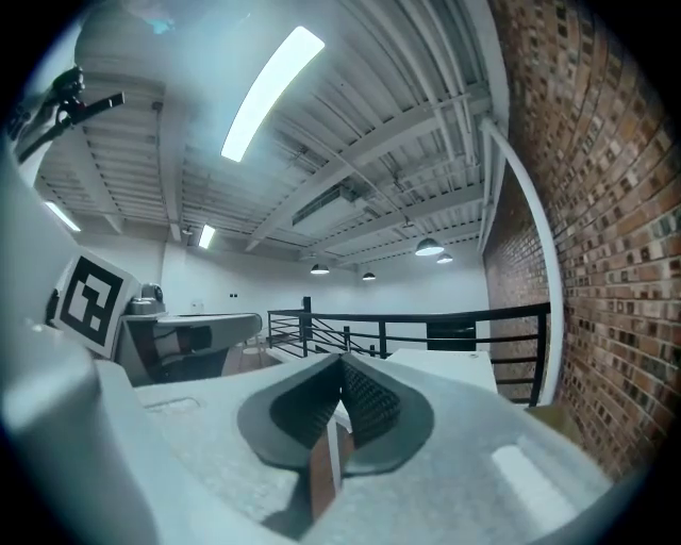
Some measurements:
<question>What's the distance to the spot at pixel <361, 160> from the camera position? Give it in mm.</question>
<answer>1641 millimeters.</answer>
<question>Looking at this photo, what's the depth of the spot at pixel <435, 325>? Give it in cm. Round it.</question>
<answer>Roughly 562 centimeters from the viewpoint.</answer>
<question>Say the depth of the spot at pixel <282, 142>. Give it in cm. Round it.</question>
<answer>Approximately 159 centimeters.</answer>
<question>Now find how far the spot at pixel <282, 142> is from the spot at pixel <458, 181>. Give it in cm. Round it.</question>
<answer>Just about 289 centimeters.</answer>
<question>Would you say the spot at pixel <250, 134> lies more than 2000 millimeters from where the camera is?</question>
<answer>No</answer>
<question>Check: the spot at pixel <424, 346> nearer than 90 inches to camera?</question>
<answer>No</answer>
